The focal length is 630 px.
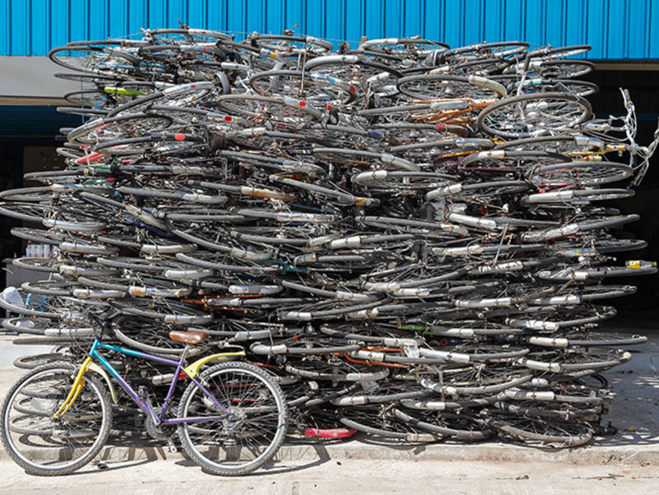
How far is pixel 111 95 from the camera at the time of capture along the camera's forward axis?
7175 millimetres

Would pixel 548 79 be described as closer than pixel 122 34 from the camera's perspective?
Yes

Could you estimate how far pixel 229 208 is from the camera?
20.1 ft

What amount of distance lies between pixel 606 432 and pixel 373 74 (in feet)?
14.0

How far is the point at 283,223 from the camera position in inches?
241

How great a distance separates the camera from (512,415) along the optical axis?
19.7ft

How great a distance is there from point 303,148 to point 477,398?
2910 millimetres

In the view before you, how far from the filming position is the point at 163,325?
20.2ft

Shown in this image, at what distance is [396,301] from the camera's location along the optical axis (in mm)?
5976

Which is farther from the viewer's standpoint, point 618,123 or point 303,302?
point 618,123

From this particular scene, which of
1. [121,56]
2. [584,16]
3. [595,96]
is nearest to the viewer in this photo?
[121,56]

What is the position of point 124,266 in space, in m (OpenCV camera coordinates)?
(-1.90, 0.17, 5.84)

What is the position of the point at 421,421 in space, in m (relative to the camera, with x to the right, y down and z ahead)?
(0.87, 1.64, 5.95)

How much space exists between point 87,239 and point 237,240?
1.65m

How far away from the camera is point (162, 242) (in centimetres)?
611

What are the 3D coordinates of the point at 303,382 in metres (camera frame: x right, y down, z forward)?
(-0.26, 1.33, 6.24)

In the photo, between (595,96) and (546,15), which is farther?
(595,96)

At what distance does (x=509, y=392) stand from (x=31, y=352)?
290 inches

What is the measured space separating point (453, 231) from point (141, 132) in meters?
3.24

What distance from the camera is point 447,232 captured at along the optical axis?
19.7 feet

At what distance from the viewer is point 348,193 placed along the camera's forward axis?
20.3ft

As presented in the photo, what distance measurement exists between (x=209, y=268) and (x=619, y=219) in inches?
147

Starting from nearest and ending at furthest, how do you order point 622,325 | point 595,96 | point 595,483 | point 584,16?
point 595,483 < point 584,16 < point 595,96 < point 622,325
